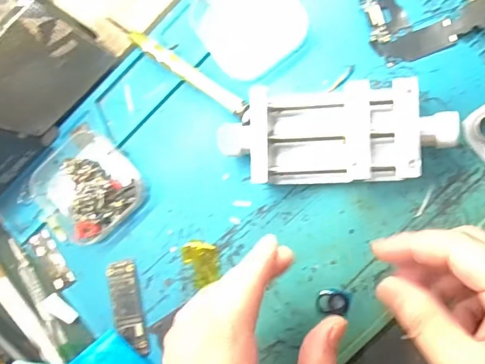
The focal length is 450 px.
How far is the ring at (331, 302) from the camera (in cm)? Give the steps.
Endpoints: (315, 302), (350, 302)
True size ≈ 2.2 cm
Size in the image = 350 − 315 = 35 px
Depth = focal length × true size / size in the image = 450 × 2.2 / 35 = 28.3 cm
